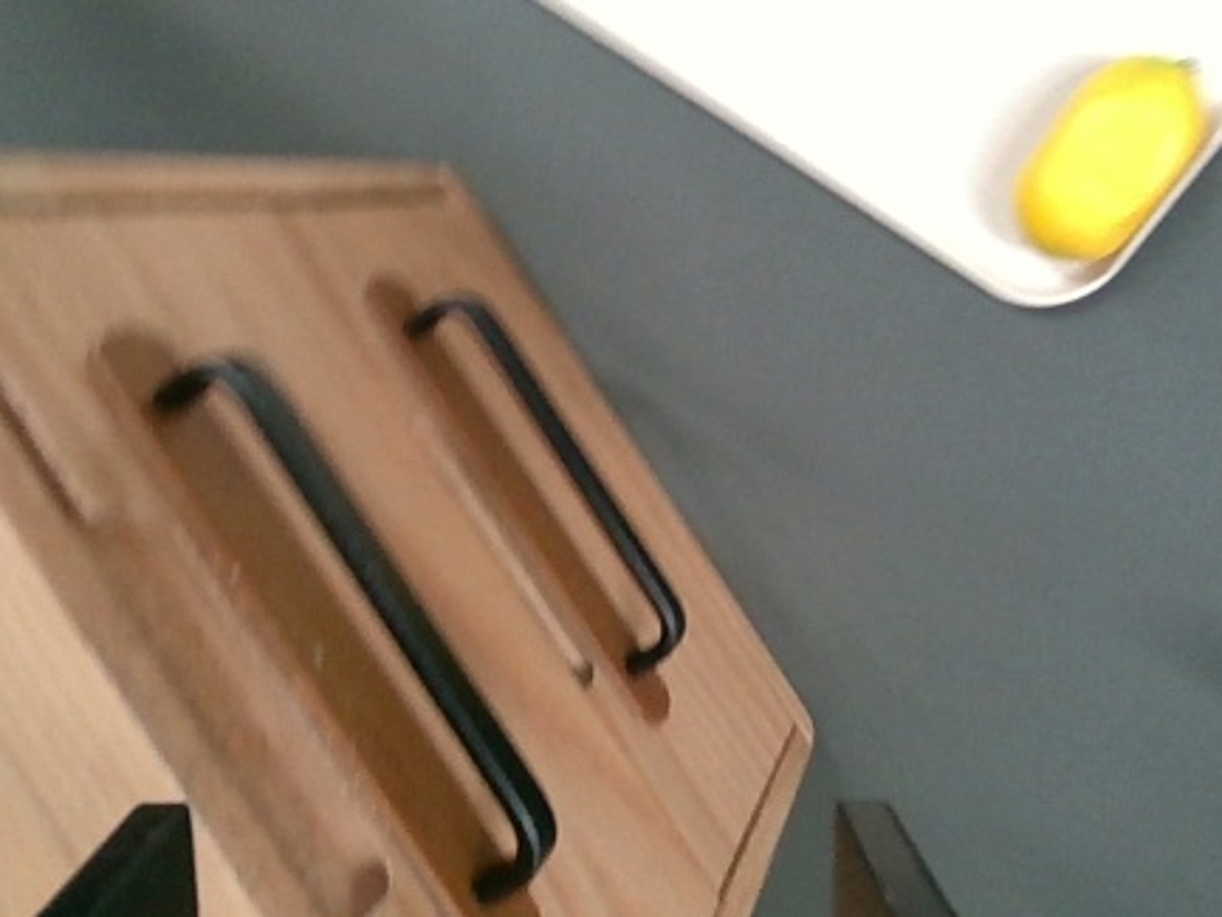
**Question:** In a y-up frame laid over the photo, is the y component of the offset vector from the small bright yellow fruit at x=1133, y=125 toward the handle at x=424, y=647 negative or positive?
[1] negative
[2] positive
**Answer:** 1

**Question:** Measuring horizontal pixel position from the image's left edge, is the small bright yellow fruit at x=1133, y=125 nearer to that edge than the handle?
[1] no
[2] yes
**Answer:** 1

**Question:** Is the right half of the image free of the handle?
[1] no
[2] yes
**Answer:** 2

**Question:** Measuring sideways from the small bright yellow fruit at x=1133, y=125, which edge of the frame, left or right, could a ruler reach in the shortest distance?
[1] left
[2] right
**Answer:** 2

